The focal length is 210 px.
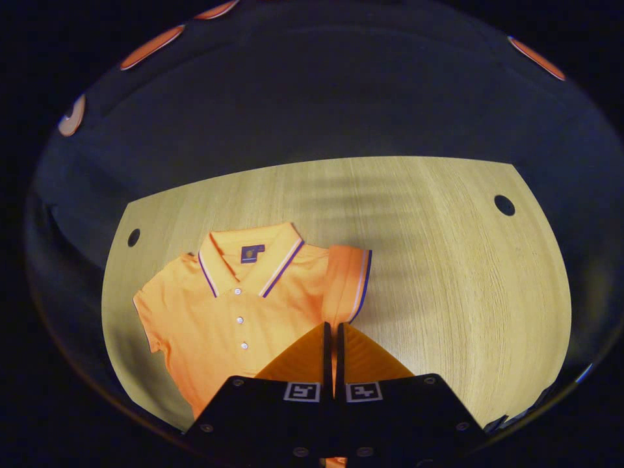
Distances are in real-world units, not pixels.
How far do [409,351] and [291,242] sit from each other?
0.25 metres

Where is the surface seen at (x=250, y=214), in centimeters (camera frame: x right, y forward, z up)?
(-11.0, 35.9, 4.0)

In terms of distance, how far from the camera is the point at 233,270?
1.022 ft

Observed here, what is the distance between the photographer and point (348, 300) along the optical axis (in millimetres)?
148

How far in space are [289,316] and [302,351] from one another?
0.17m

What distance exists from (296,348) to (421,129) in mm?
396

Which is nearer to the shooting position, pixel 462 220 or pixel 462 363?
pixel 462 363

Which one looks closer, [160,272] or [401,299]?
[401,299]

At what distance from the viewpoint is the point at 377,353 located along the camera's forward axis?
0.09 metres

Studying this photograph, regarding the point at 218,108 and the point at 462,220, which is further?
the point at 462,220

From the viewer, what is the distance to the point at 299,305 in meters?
0.27

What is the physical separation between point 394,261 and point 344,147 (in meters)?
0.25

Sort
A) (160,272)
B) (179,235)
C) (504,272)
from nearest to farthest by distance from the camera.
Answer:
(504,272) < (160,272) < (179,235)

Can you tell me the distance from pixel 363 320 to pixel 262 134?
0.36 metres

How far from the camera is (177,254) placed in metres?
0.33

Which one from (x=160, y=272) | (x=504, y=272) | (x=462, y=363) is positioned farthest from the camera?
(x=160, y=272)

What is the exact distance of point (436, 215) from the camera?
0.31 metres

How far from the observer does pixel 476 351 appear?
18.3cm

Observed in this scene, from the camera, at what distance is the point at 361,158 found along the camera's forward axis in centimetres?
39.2

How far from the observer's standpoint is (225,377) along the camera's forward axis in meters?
0.23

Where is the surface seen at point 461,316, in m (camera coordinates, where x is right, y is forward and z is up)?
(0.212, 0.219, -0.133)

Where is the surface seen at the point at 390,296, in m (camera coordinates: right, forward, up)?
(0.106, 0.257, -0.097)

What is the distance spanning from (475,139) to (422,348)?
1.441ft
